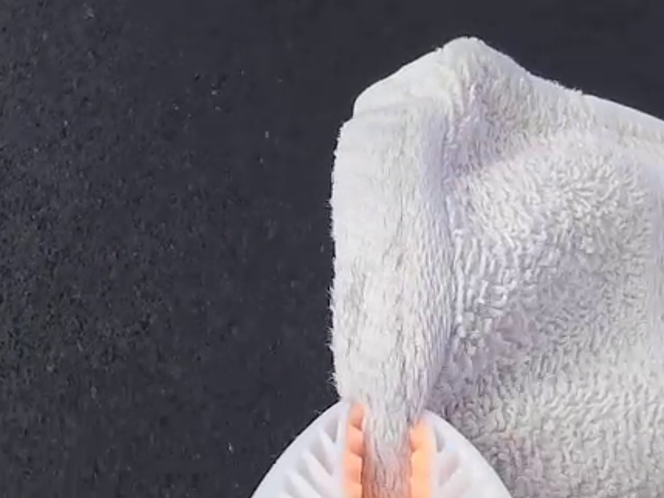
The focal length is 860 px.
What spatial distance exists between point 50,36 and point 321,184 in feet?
0.341

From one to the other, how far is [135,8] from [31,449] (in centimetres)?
14.0

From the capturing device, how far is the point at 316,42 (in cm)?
25.3

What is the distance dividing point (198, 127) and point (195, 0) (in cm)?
4.8

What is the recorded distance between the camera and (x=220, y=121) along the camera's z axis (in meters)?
0.241

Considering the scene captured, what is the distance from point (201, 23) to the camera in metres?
0.255

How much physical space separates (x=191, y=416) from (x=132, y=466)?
2.0 centimetres

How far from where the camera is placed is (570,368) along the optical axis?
0.475 feet

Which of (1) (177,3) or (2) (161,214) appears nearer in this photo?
(2) (161,214)

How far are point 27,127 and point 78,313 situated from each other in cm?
6.3

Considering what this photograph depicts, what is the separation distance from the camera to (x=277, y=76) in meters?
0.247

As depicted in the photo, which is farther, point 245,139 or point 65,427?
point 245,139

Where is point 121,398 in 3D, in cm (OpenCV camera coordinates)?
(-5.4, 3.8, 20.9)

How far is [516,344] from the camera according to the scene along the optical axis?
14.2 centimetres

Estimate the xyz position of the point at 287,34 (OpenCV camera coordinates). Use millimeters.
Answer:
(-14, -66, 254)

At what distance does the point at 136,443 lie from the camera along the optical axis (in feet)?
0.673

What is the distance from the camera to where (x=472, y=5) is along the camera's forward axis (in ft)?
0.858

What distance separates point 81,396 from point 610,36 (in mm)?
196

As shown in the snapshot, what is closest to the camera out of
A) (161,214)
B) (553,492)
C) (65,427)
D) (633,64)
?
(553,492)

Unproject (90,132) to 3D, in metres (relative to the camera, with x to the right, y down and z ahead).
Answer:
(-0.071, -0.035, 0.239)

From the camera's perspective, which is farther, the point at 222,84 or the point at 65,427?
the point at 222,84

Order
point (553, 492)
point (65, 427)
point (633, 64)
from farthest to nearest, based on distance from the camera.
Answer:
point (633, 64), point (65, 427), point (553, 492)

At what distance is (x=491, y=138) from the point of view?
0.514 ft
